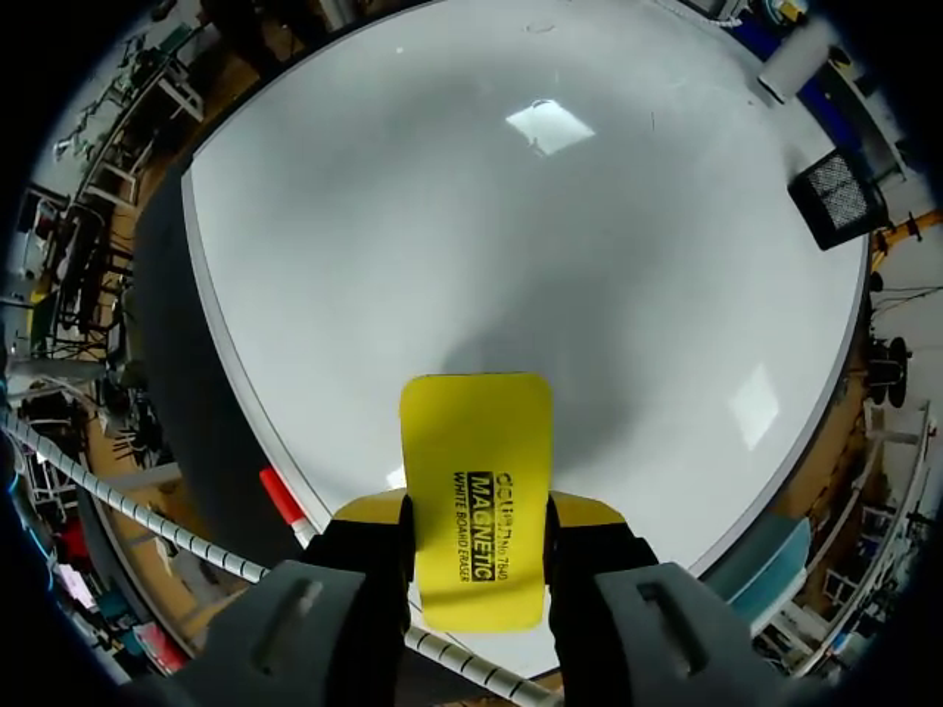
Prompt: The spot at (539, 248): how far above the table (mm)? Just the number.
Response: 0

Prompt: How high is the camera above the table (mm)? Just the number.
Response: 148

